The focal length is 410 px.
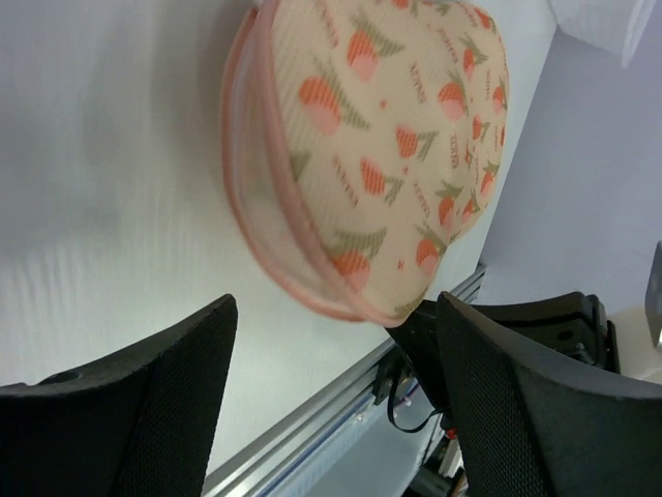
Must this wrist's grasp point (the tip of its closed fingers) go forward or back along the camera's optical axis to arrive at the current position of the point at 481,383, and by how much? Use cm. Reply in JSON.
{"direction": "back", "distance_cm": 4.9}

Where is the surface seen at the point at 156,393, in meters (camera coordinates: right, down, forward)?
(-0.038, 0.030, 0.084)

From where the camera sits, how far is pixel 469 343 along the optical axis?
10.9 centimetres

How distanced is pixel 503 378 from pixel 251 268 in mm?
170

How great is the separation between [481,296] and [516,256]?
0.364 feet

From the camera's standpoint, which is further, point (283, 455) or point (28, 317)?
point (283, 455)

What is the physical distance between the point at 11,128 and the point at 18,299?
0.191 ft

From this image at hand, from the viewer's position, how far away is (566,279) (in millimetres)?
704

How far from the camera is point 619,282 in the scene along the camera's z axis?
65.9 cm

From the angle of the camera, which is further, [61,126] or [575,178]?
[575,178]

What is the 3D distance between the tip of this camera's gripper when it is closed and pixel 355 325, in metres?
0.24

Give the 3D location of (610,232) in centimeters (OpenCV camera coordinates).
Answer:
(44.3, -2.9, 64.9)

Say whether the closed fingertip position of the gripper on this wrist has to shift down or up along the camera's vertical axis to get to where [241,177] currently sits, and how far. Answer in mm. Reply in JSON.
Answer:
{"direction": "up", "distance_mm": 48}

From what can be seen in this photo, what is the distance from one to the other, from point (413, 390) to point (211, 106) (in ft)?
1.75

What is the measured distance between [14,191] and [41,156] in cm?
1.3

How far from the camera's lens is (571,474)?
2.57 inches

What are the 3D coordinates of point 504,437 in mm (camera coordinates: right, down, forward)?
(36, 40, 86)

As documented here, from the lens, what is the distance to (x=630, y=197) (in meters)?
0.62

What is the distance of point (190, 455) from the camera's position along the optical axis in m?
0.10

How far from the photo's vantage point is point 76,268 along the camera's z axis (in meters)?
0.15

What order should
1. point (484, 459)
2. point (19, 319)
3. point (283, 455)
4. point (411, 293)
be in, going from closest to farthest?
point (484, 459) < point (19, 319) < point (411, 293) < point (283, 455)

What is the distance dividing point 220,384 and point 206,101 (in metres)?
0.12

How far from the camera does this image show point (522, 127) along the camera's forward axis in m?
0.69

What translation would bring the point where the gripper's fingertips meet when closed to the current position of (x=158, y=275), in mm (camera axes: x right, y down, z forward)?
(-79, -7, 34)

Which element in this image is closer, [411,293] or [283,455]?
[411,293]

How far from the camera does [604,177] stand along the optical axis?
637 millimetres

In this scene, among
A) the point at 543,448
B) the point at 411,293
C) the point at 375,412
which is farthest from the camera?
the point at 375,412
